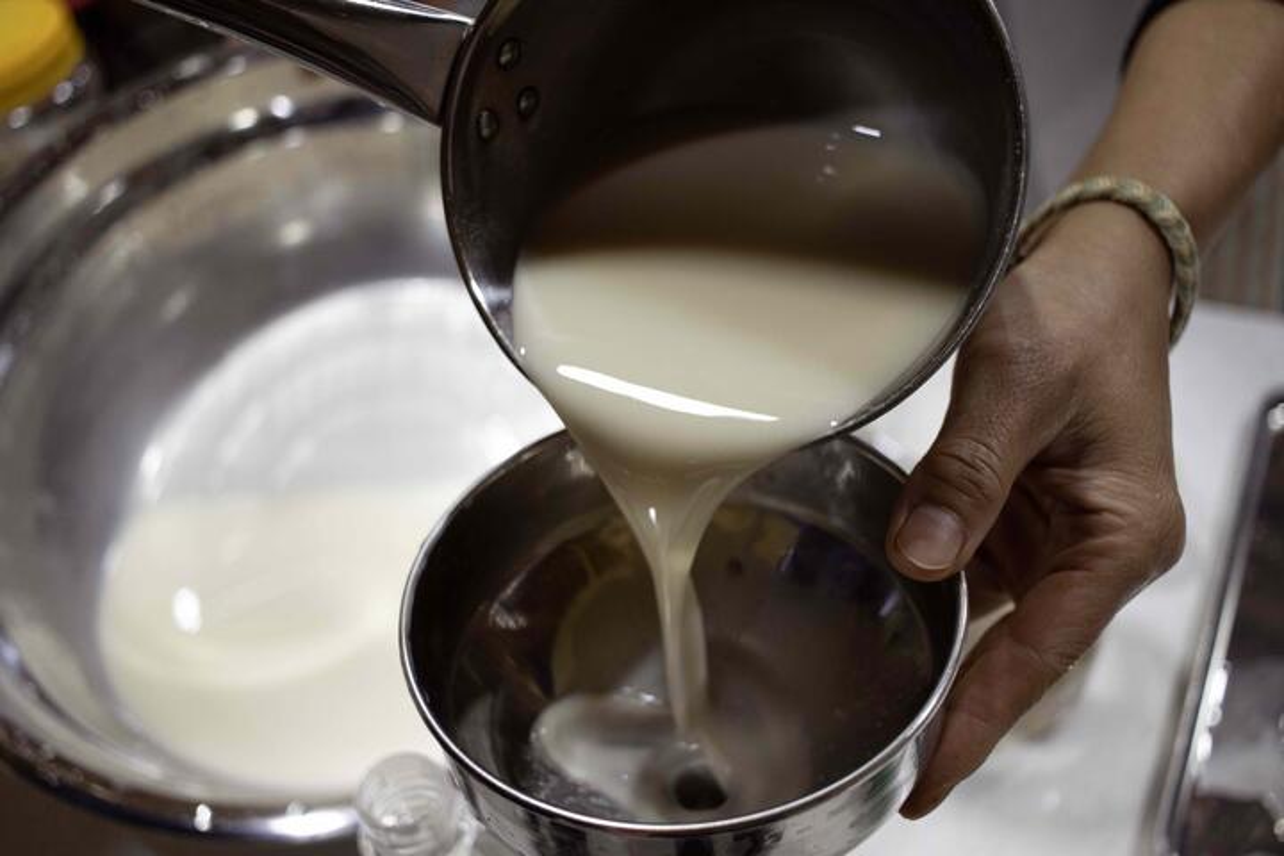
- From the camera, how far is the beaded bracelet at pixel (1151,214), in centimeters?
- 62.8 centimeters
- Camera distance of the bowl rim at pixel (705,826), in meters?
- 0.490 meters
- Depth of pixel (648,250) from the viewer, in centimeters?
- 58.1 centimeters
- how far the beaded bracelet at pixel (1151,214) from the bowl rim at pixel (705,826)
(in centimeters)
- 25.2 centimeters
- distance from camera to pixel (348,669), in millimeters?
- 769 millimeters
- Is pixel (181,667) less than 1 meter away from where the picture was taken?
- Yes
